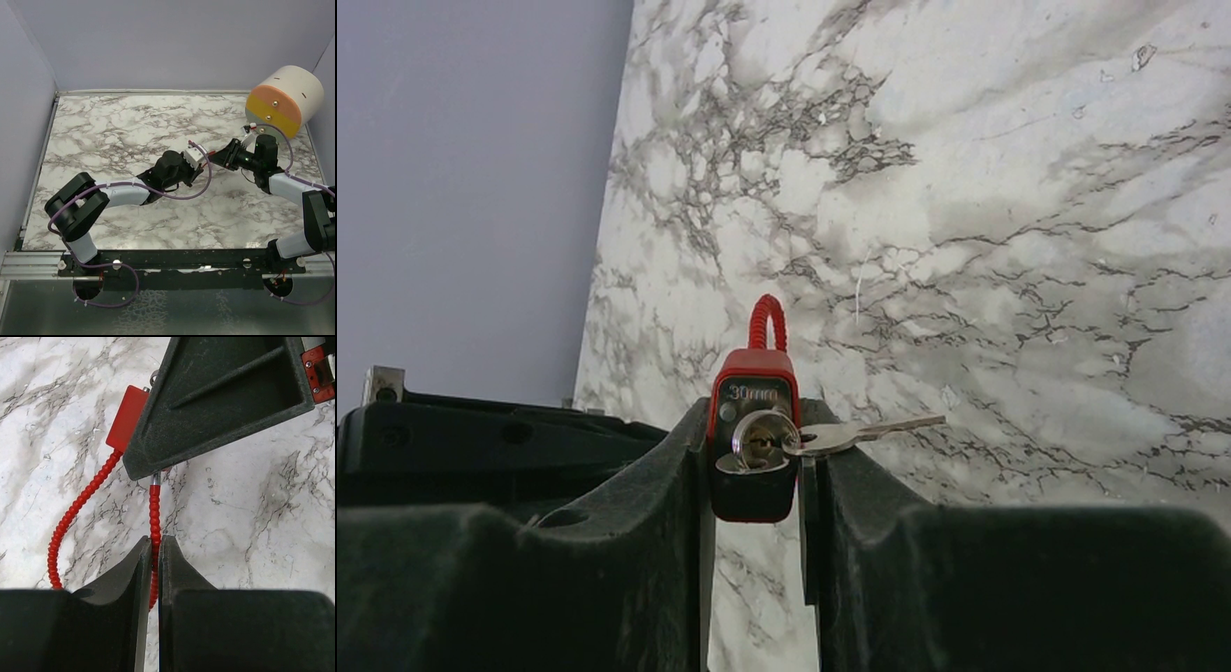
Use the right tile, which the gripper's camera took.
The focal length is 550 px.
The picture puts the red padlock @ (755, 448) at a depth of 4.6 inches.
